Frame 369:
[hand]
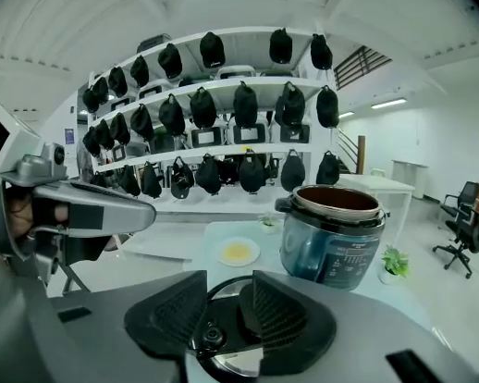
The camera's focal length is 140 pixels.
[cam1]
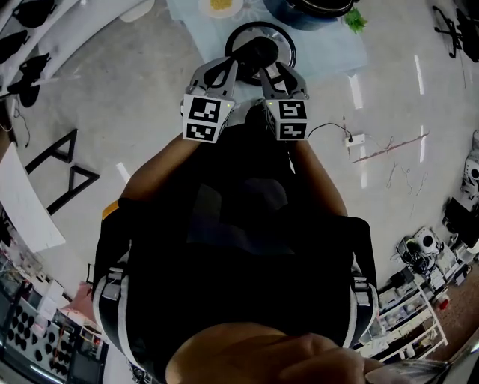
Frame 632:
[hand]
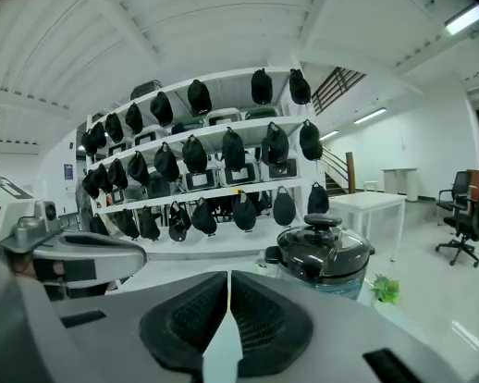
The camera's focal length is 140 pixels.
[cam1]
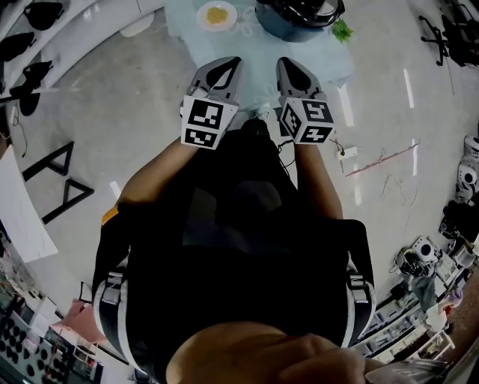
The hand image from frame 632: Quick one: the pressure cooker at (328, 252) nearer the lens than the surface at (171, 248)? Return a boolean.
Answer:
true
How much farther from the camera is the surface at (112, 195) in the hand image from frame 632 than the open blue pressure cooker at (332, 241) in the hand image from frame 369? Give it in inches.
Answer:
34 inches
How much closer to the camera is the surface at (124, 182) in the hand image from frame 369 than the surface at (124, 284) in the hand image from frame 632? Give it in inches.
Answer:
8 inches
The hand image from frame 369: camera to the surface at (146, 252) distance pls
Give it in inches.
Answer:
44 inches
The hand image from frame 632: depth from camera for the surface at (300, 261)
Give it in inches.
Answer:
10 inches
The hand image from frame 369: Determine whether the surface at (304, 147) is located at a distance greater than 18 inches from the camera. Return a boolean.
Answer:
true
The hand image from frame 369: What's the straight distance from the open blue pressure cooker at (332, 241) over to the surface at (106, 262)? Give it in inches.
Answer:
78 inches
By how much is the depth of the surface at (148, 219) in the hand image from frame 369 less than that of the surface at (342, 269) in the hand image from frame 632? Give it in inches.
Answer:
4 inches
